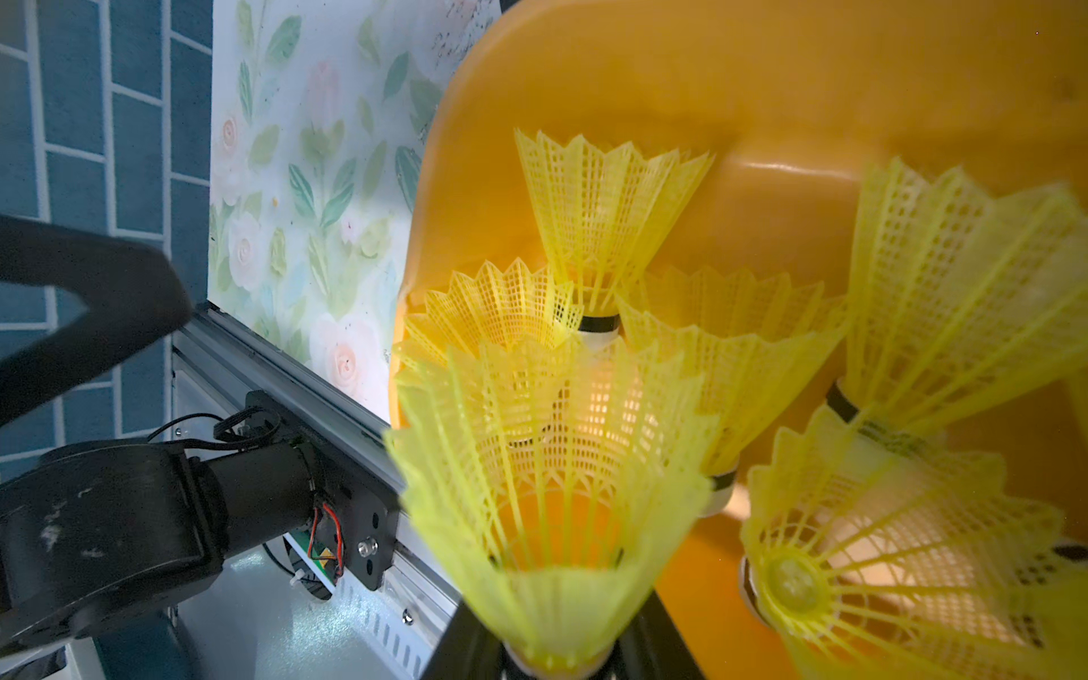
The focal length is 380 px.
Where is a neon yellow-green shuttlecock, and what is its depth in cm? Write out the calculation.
Location: (610, 202)
Endpoints: (591, 316), (613, 149)
Span in the image = √((613 - 591)² + (316 - 149)²) = 168 px
True span ≈ 5.0 cm
Depth = focal length × true span / span in the image = 380 × 5.0 / 168 = 11.3 cm
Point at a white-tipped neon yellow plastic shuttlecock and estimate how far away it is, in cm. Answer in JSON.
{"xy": [908, 572], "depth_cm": 10.3}
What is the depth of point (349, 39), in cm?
24.7
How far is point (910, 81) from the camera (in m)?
0.096
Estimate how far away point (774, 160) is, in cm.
12.8
